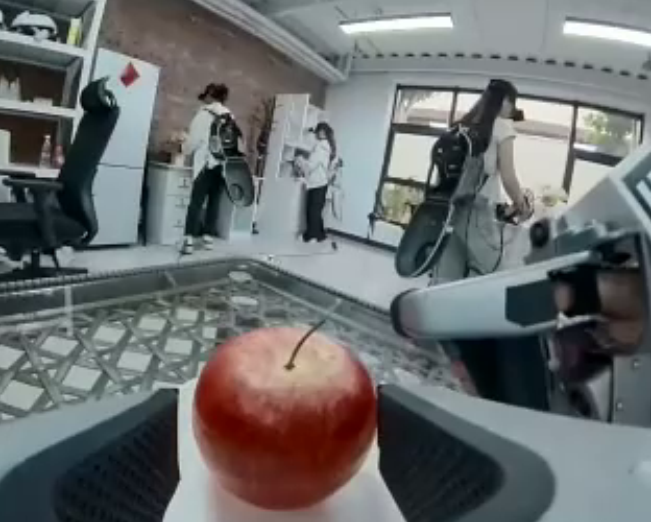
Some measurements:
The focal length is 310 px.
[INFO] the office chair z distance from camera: 98 cm
